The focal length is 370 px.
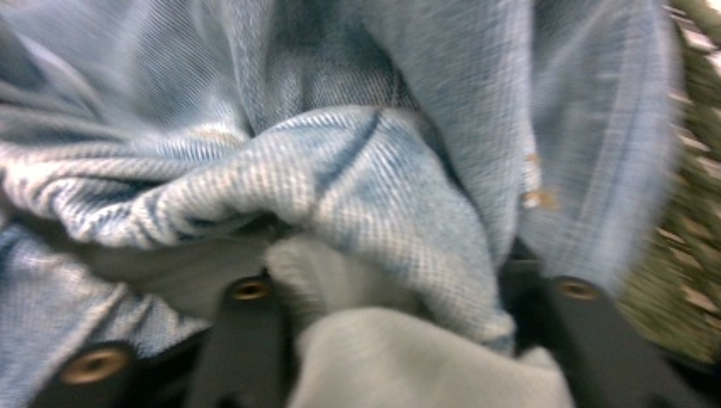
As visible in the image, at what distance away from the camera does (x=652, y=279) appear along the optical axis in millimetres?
148

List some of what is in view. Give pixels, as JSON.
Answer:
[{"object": "basket wall", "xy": [689, 211]}, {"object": "denim", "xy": [374, 186]}]
